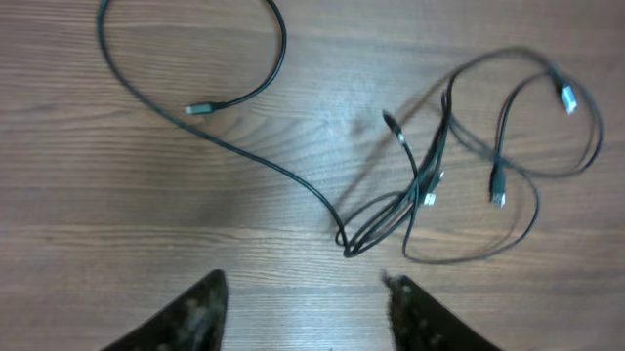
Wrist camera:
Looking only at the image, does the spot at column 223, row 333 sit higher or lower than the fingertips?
lower
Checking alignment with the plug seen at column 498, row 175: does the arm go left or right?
right
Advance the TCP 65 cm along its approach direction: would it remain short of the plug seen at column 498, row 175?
nope
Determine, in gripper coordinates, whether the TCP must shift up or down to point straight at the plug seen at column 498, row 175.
down
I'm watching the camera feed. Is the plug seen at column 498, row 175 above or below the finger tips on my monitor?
above
